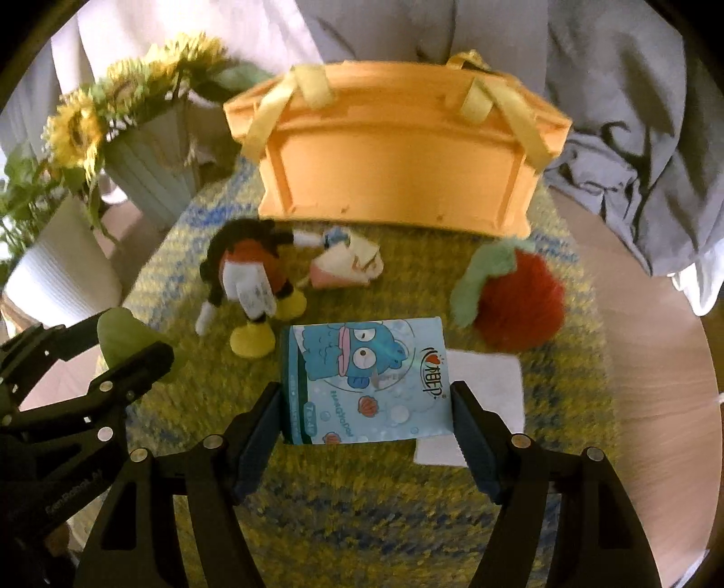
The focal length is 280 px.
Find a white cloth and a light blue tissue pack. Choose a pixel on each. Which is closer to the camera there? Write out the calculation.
White cloth: pixel (491, 376), depth ≈ 17.7 cm
Light blue tissue pack: pixel (370, 380), depth ≈ 10.8 cm
Compare the depths: 10.8 < 17.7
Answer: light blue tissue pack
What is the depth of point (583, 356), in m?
0.182
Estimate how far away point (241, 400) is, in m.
0.181
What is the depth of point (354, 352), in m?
0.112
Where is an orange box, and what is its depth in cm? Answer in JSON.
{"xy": [396, 148], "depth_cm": 20.2}
